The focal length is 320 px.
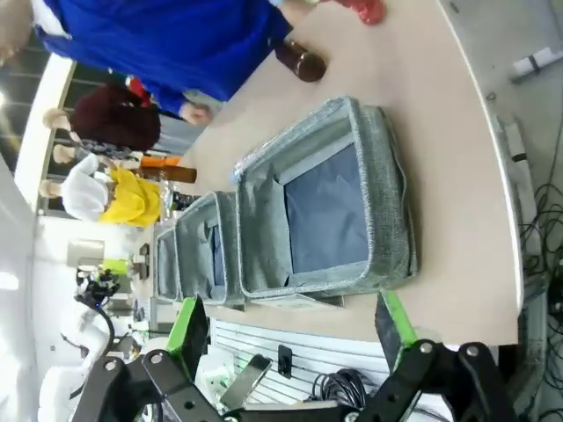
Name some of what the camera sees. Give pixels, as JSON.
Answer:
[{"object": "red can", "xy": [361, 10]}]

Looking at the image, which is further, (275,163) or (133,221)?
(133,221)

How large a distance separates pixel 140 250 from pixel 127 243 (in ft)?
12.386

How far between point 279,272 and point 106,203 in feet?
7.862

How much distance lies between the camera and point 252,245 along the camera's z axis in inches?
21.60

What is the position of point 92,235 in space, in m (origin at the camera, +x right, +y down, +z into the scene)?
(-3.706, 0.347, 5.484)

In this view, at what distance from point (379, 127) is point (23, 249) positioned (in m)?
5.596

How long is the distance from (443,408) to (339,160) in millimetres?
425

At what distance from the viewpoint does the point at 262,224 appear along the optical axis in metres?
0.570

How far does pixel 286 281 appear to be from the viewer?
1.742 ft

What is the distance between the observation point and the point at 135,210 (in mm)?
2544

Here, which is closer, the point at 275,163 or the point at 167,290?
the point at 275,163

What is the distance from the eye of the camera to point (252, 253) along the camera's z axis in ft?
1.778

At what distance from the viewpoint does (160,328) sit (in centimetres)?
228.7

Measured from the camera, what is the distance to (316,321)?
47.9 centimetres

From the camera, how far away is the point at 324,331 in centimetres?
46.2

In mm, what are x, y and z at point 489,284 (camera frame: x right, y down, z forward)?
(205, 66, 263)
